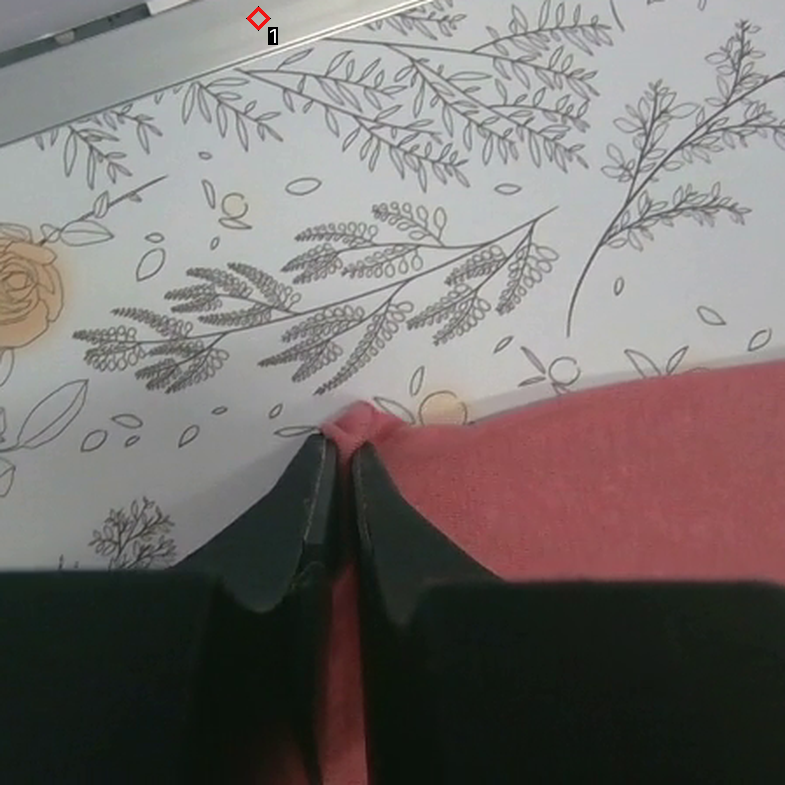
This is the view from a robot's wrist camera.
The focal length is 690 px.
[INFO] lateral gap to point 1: Left 2.2 centimeters
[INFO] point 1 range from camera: 17.3 centimeters
